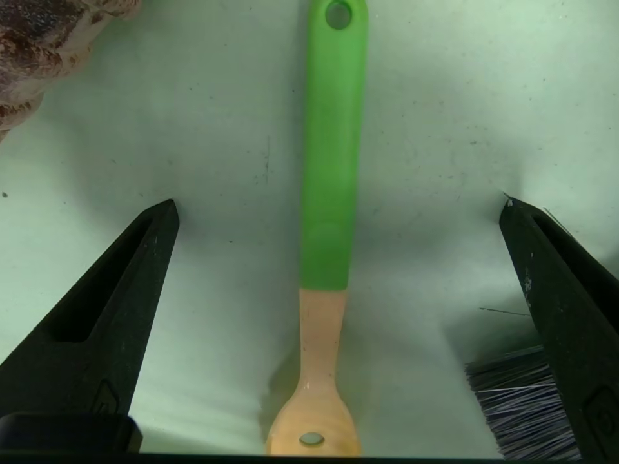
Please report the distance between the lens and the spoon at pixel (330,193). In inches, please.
Somewhere near 4.2 in.
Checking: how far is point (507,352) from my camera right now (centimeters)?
14.5 cm or so.
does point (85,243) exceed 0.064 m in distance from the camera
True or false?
true
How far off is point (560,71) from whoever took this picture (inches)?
Estimated at 4.2 in.
